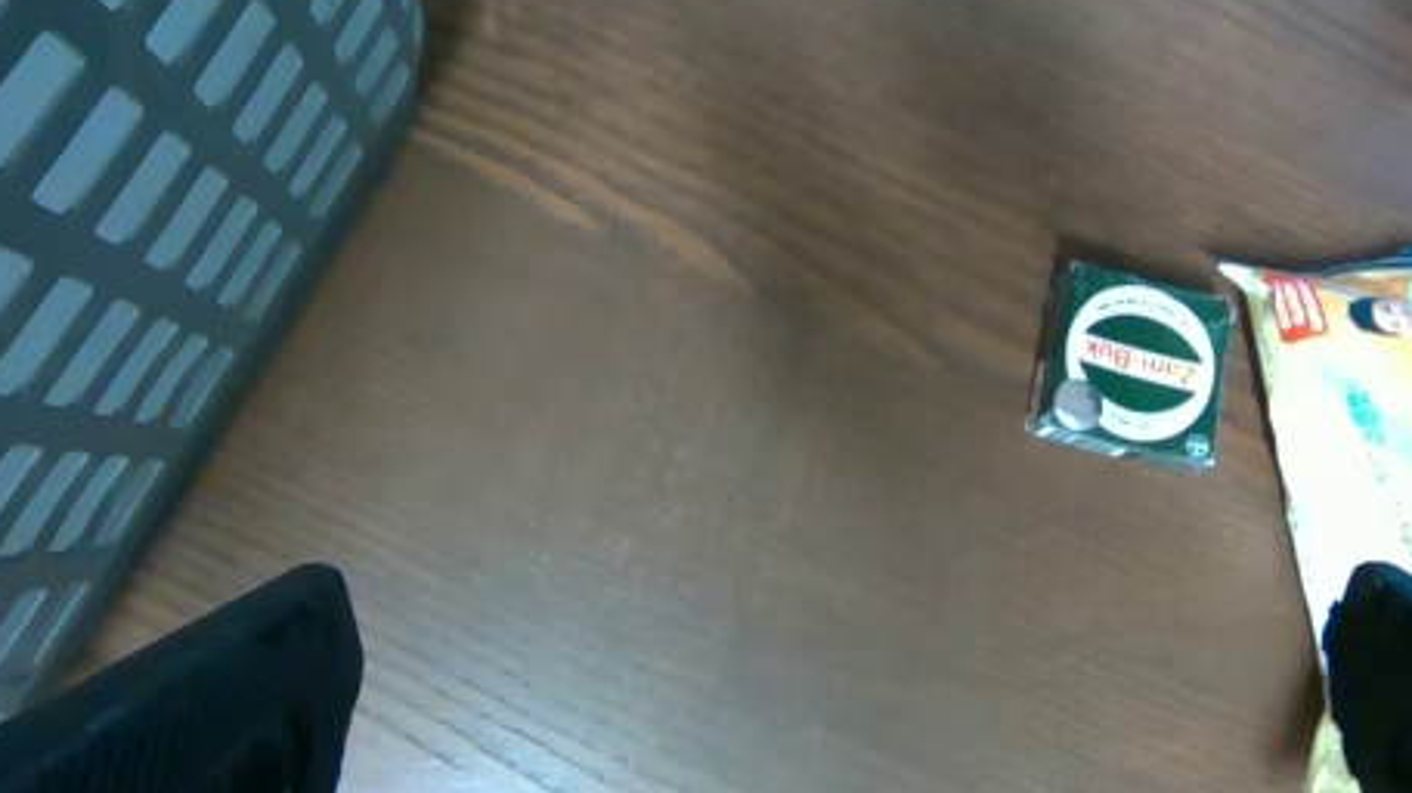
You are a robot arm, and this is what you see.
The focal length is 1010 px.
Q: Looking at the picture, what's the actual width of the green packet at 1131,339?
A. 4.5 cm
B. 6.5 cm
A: B.
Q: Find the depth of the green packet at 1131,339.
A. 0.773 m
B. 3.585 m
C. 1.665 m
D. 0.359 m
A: D.
